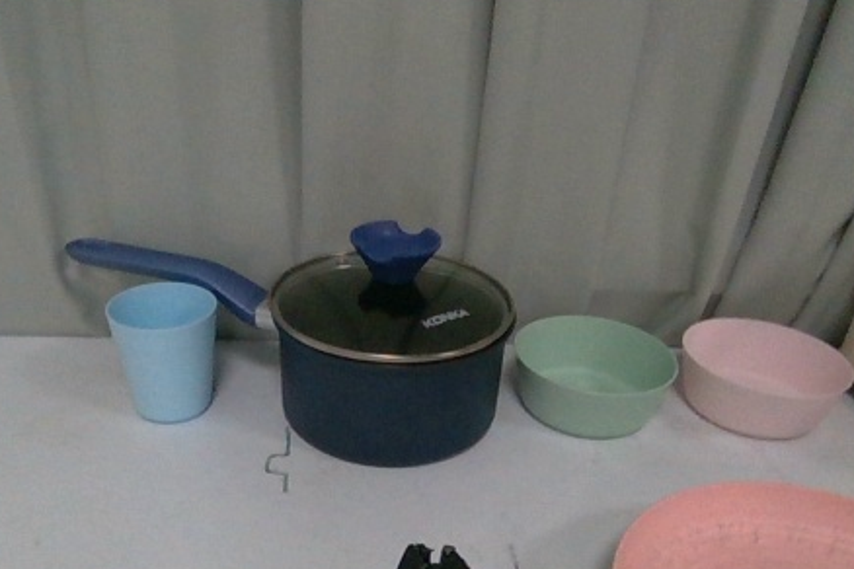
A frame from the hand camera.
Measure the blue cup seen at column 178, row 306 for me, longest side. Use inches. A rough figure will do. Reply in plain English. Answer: I'd say 4 inches.
